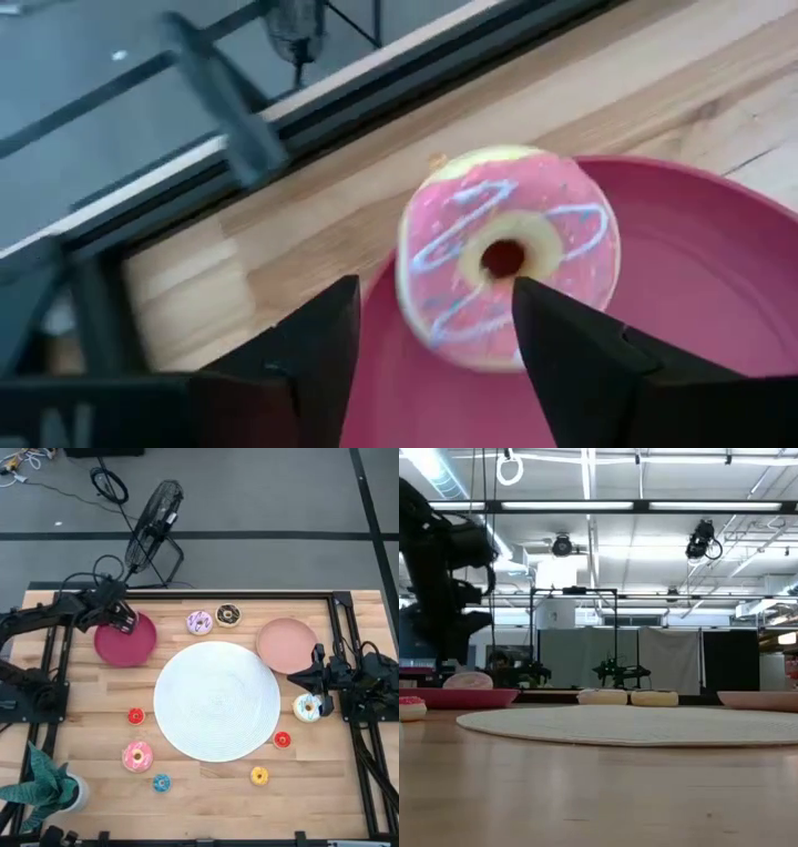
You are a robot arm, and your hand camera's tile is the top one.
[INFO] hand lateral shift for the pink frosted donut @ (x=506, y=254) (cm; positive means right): +2.6
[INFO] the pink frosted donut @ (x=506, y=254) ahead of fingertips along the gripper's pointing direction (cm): 3.4
